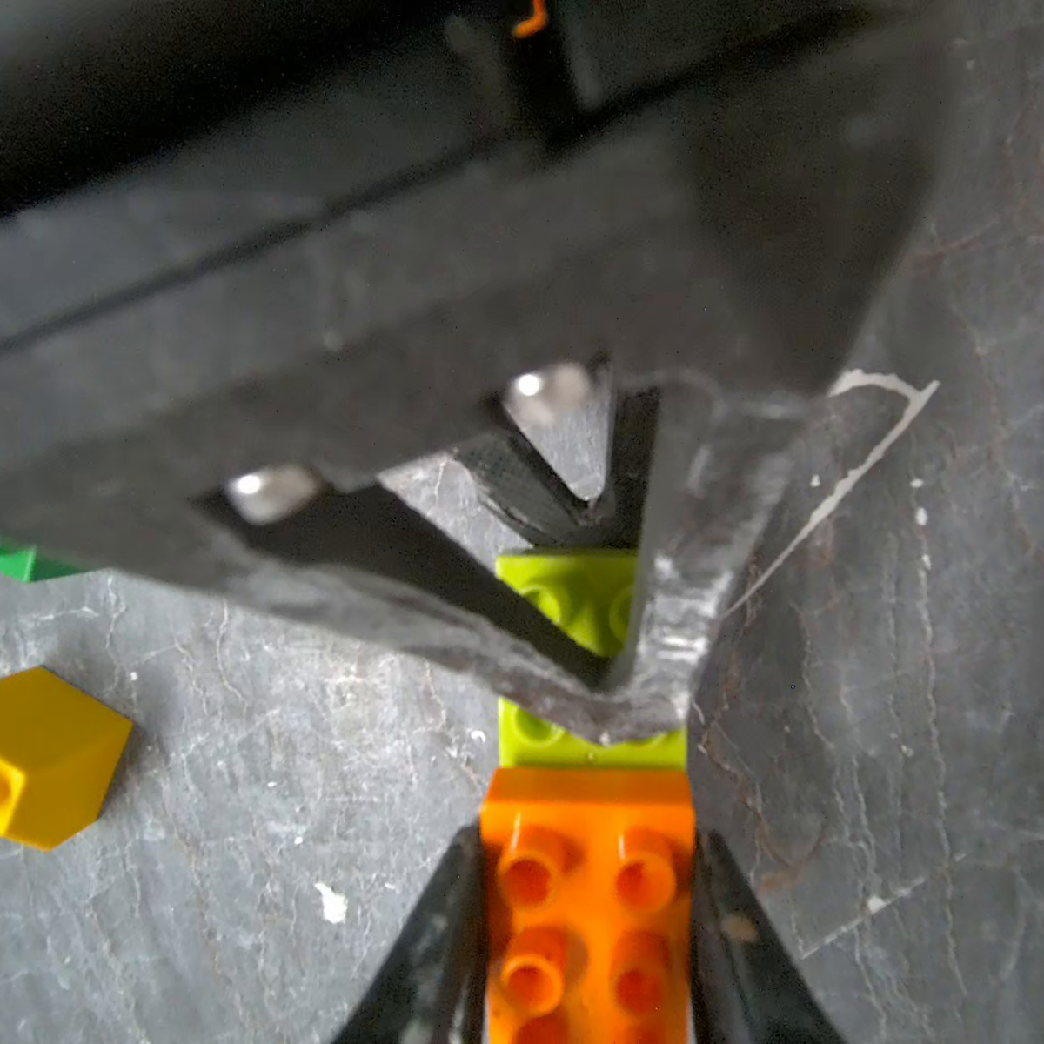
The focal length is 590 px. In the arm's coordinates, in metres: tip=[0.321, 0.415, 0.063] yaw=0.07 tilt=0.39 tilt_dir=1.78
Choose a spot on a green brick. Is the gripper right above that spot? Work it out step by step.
Green brick: pixel (538, 745)
Going straight down, the gripper lands at: (602, 858)
Gap right in the picture ≈ -0.010 m
Gap up in the picture ≈ 0.019 m
Picture right, in the arm's axes = (cos(yaw), sin(yaw)) = (cos(0.07), sin(0.07)) = (0.998, 0.070)
Picture up, in the arm's axes = (-sin(yaw), cos(yaw)) = (-0.070, 0.998)
Move = gap right × picture right + gap up × picture up = -0.010 × (0.998, 0.070) + 0.019 × (-0.070, 0.998) = (-0.011, 0.018) m
New position = tip + move = (0.321, 0.415) + (-0.011, 0.018) = (0.310, 0.433) m
Distance to move = √((-0.011)² + 0.018²) = 0.021 m
Lined up (within 0.02 m)? 0.021 ≥ 0.02, so no
